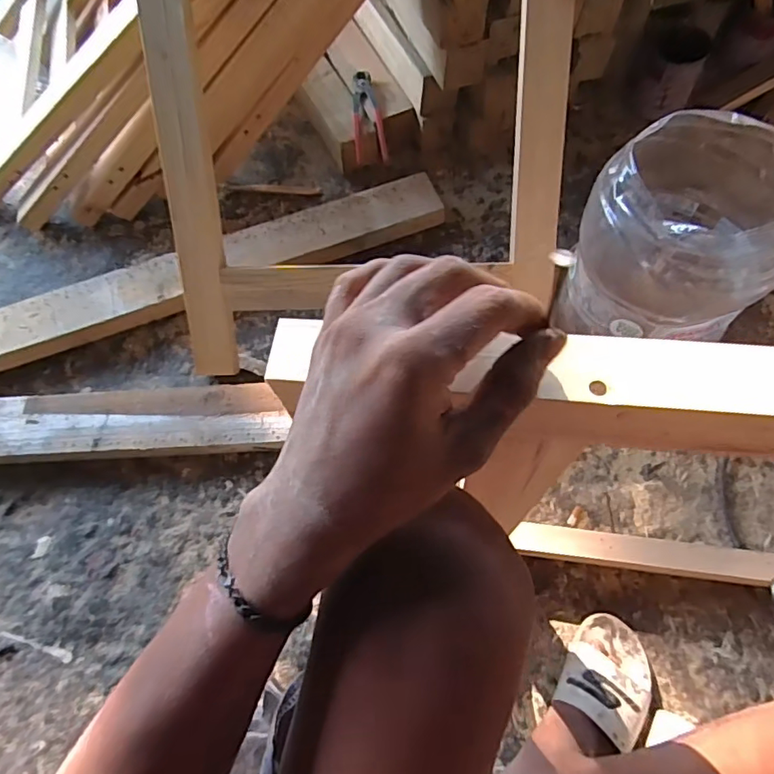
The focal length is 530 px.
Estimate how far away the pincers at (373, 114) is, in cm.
99.8
